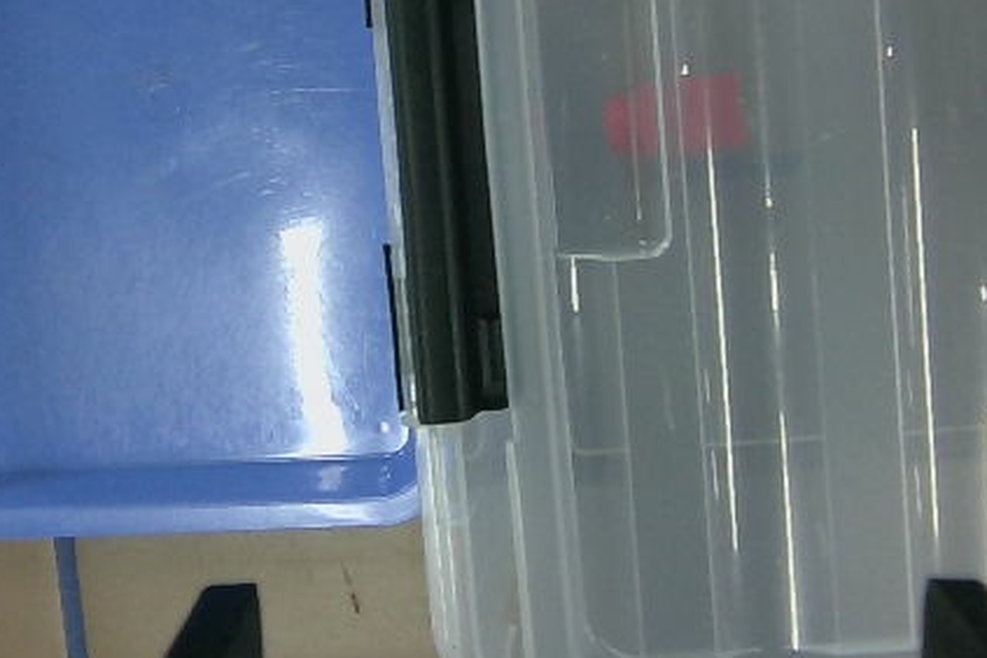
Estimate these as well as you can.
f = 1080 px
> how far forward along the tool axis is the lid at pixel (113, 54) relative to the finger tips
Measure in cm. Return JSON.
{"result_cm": 35.4}
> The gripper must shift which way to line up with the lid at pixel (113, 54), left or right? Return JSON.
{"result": "left"}
